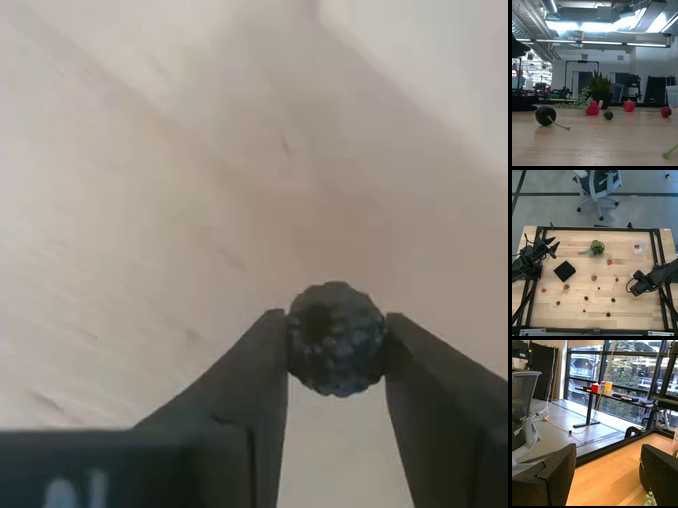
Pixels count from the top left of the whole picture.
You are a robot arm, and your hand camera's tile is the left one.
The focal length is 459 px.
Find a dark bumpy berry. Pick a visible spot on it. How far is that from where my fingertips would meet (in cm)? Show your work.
Where the fingertips would meet: pixel (344, 329), depth ≈ 10.9 cm
Dark bumpy berry: pixel (335, 339), depth ≈ 9.3 cm
Forward = object depth − fingertip depth = 9.3 − 10.9 = -1.6 cm
Right of the fingertips ≈ -0.3 cm
Down from the fingertips ≈ -0.1 cm
Total distance = √(forward² + right² + down²) = √((-1.6)² + (-0.3)² + (-0.1)²) = 1.6 cm
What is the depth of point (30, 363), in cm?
13.4
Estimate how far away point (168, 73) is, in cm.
12.1
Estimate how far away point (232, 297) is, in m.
0.13
